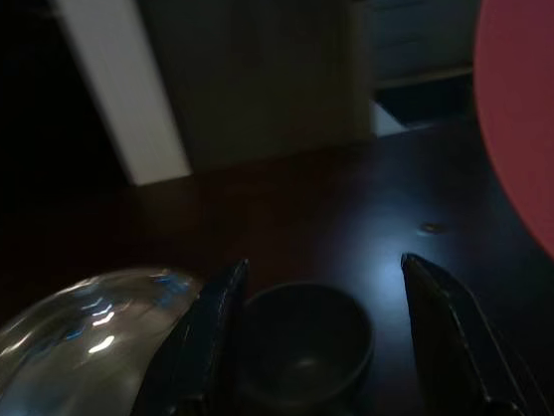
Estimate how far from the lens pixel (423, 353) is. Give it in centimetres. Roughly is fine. 9 cm
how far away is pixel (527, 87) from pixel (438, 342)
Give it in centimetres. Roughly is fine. 14 cm
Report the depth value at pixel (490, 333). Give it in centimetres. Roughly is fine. 7 cm
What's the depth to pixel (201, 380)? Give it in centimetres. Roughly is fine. 7 cm
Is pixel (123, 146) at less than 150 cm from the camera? yes
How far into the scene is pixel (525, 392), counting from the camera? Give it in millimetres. 64 mm
